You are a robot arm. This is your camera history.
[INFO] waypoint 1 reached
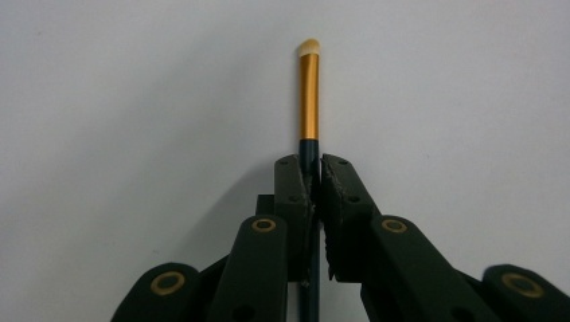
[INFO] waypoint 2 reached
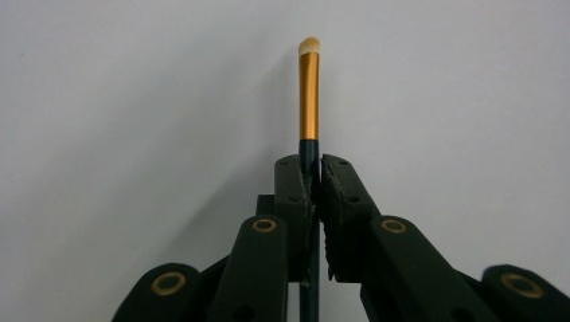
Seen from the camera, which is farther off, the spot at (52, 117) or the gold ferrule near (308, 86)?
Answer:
The spot at (52, 117).
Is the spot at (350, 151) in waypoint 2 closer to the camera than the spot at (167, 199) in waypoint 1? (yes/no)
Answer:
No.
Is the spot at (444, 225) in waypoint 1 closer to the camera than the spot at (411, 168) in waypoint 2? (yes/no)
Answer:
Yes.
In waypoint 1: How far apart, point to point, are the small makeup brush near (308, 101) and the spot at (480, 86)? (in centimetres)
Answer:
8 centimetres.
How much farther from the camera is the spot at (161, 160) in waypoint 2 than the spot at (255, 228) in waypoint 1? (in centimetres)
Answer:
6 centimetres.
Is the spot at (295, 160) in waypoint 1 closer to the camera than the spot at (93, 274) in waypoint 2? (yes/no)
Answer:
Yes.
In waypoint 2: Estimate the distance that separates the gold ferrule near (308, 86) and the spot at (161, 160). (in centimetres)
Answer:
7 centimetres.
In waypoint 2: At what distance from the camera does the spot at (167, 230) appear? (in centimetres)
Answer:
12 centimetres.
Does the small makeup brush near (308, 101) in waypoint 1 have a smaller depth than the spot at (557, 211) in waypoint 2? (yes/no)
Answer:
Yes.
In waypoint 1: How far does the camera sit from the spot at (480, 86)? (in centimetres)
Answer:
12 centimetres.
